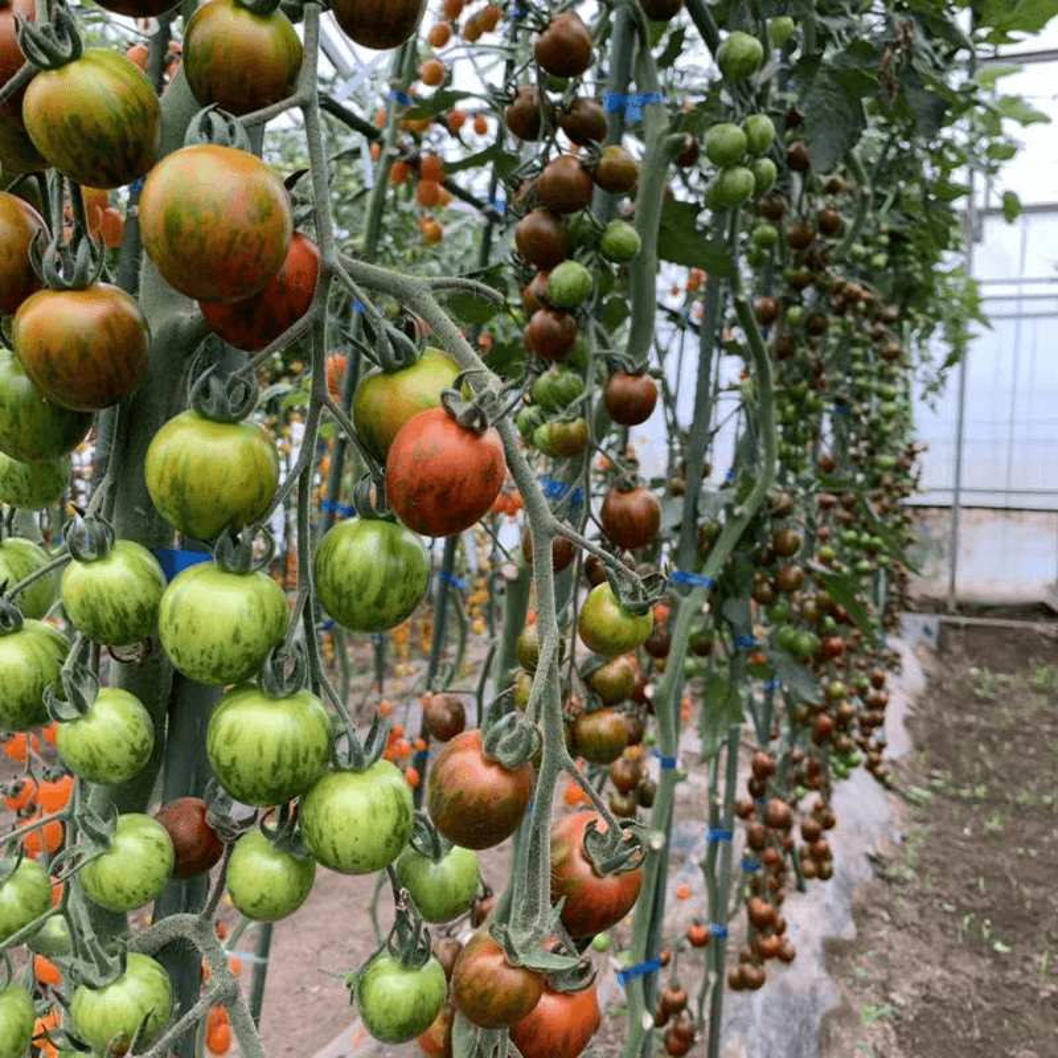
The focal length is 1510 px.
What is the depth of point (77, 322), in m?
0.367
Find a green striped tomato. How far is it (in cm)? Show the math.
Position in the image: (95, 119)
Endpoints: (37, 74), (152, 164)
Size in pixels = sqrt((152 - 37)**2 + (164 - 74)**2) = 146 px
Physical size ~ 3.5 cm
Depth = focal length * physical size / size in pixels = 1510 * 3.5 / 146 = 36.2 cm
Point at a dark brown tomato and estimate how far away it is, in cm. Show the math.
Position in the image: (82, 345)
Endpoints: (12, 329), (147, 359)
Size in pixels = sqrt((147 - 12)**2 + (359 - 329)**2) = 138 px
Physical size ~ 3.4 cm
Depth = focal length * physical size / size in pixels = 1510 * 3.4 / 138 = 37.2 cm
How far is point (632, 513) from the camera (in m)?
0.665
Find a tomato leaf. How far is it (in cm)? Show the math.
Position in the image: (691, 241)
Endpoints: (661, 213), (729, 278)
Size in pixels = sqrt((729 - 661)**2 + (278 - 213)**2) = 94 px
Physical size ~ 5.3 cm
Depth = focal length * physical size / size in pixels = 1510 * 5.3 / 94 = 85.1 cm
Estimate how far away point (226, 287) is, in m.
0.352
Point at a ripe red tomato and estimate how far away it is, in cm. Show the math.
Position in the image: (216, 222)
Endpoints: (173, 151), (257, 291)
Size in pixels = sqrt((257 - 173)**2 + (291 - 151)**2) = 163 px
Physical size ~ 3.7 cm
Depth = focal length * physical size / size in pixels = 1510 * 3.7 / 163 = 34.3 cm
